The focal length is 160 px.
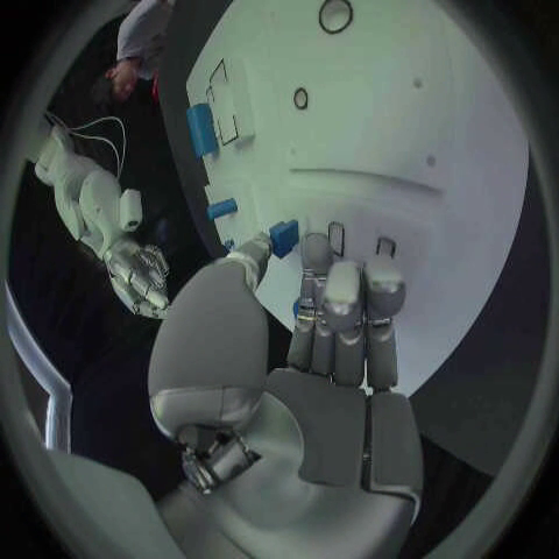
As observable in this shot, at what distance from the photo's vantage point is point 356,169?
0.081m

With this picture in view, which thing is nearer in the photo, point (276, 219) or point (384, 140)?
point (384, 140)

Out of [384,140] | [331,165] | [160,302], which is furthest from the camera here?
[160,302]

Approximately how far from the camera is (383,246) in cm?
9.0

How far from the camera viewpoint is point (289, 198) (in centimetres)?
13.0

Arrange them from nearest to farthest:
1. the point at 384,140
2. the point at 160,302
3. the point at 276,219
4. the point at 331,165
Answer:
the point at 384,140 < the point at 331,165 < the point at 276,219 < the point at 160,302

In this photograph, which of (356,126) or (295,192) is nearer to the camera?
(356,126)

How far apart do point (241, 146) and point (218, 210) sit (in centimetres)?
6.9

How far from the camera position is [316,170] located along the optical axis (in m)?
0.102

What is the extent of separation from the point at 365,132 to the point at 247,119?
105 mm

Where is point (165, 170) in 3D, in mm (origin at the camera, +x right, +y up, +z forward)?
(-391, 294, 402)

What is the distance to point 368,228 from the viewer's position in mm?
93

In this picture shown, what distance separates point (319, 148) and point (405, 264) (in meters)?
0.084

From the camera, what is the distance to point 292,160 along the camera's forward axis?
11.0cm

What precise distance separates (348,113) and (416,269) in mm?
88

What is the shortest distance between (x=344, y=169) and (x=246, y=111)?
10.2 centimetres

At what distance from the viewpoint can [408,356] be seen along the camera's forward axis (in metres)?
0.113

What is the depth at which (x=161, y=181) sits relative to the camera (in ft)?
1.345

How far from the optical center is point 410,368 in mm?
115

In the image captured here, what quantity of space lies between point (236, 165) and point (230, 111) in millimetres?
54

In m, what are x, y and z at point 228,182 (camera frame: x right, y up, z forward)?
(-0.070, 0.103, 0.188)

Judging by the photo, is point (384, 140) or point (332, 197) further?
point (332, 197)

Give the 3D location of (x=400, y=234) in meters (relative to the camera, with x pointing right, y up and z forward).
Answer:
(0.072, 0.022, 0.080)
